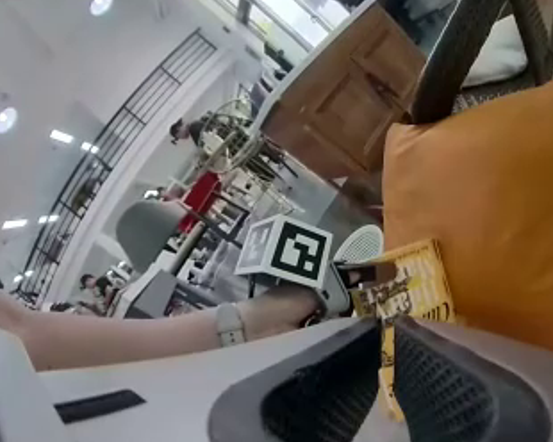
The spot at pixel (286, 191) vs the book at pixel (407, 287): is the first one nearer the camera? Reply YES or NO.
NO.

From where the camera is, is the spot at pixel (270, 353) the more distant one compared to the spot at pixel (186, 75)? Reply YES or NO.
NO.

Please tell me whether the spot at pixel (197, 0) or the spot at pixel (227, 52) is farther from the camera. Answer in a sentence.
That's the spot at pixel (227, 52).

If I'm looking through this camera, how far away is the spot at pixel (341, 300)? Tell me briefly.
Approximately 1.0 ft.

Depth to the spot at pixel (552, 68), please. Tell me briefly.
Around 1.0 ft.

